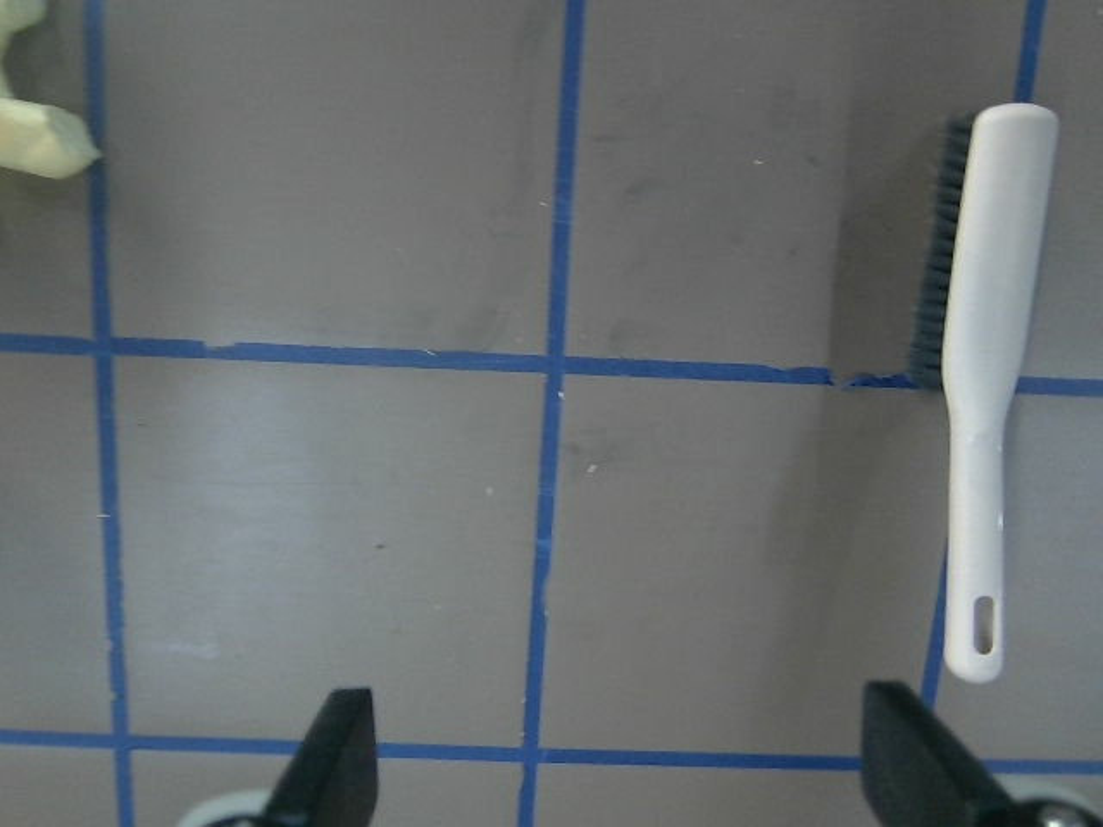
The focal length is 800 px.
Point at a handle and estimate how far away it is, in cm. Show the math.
Position in the image: (974, 567)
Endpoints: (973, 431), (973, 681)
Size in the image = 681 - 431 = 250 px
Physical size ≈ 12.0 cm
Depth = focal length · physical size / size in the image = 800 · 12.0 / 250 = 38.4 cm
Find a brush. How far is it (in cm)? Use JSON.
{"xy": [997, 164], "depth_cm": 37.3}
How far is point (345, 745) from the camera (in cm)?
12.5
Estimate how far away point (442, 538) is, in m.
0.456
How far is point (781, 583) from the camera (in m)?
0.465
